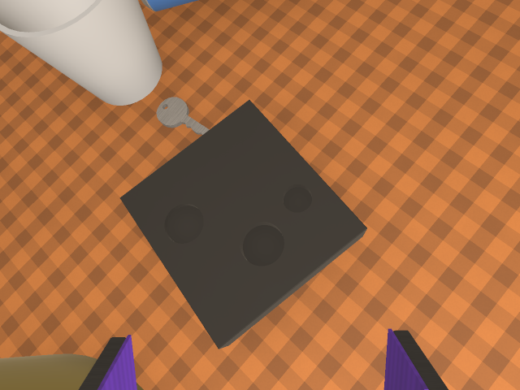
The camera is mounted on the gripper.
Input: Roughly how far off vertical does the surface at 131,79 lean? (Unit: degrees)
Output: 8
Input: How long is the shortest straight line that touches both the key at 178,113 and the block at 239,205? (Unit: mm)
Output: 7
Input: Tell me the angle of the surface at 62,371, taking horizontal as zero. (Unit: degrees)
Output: 87
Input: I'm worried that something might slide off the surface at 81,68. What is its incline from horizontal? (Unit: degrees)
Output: 82
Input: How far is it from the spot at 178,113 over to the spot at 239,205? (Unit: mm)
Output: 89
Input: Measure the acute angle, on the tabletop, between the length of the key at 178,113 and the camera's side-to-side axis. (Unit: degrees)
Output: 46
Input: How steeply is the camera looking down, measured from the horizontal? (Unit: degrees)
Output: 70
